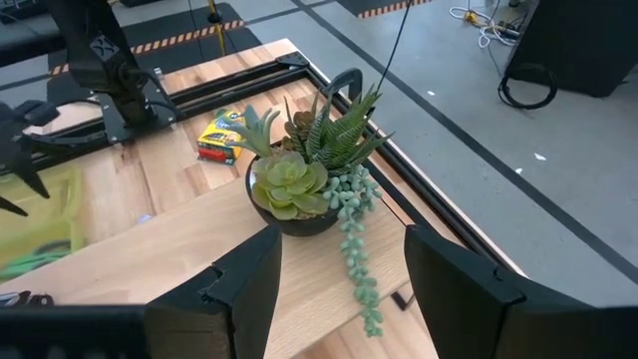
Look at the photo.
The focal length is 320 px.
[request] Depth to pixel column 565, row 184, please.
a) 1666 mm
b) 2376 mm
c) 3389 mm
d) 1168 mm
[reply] a)
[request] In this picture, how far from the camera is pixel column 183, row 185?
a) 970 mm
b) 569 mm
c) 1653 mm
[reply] b)
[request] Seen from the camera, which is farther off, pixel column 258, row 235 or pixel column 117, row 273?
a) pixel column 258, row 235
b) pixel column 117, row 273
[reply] b)
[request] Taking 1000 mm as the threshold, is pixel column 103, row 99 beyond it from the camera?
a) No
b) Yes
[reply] a)
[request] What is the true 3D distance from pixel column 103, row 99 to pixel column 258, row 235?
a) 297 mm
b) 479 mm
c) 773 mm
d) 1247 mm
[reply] c)
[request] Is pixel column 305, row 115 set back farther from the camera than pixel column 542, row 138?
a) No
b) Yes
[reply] a)
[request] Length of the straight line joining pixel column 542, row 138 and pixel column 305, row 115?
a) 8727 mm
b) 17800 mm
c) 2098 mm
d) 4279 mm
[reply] c)
